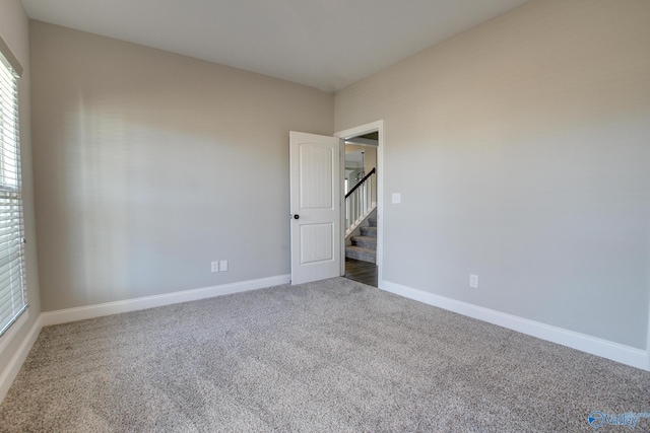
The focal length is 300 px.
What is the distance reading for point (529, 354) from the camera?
7.07 feet

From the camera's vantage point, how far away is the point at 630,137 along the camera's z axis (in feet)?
6.51

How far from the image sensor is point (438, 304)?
10.3 feet

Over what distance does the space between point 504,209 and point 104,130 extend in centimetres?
378

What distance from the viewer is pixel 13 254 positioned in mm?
2020

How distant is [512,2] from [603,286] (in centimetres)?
229

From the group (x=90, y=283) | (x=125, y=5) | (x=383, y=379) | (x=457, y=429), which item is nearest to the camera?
(x=457, y=429)

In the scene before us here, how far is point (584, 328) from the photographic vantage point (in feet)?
7.23

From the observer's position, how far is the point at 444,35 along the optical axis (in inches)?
113

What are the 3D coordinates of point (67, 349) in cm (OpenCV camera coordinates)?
(-194, 100, 224)

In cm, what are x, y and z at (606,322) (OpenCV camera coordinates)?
(201, 76, 211)

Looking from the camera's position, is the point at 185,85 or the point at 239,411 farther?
the point at 185,85

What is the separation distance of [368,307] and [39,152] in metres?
3.35

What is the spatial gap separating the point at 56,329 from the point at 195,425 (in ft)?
6.65

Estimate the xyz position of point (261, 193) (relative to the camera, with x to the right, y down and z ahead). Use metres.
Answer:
(-0.81, -0.30, 3.80)

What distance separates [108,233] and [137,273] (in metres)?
0.48

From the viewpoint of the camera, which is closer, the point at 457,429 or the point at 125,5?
the point at 457,429

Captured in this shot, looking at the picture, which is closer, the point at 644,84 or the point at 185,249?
the point at 644,84

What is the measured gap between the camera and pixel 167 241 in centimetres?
318

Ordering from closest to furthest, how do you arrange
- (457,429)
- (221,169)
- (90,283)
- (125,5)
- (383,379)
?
(457,429) → (383,379) → (125,5) → (90,283) → (221,169)

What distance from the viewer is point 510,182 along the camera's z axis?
8.39ft

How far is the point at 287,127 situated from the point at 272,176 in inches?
28.4

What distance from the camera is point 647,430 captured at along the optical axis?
4.73 feet
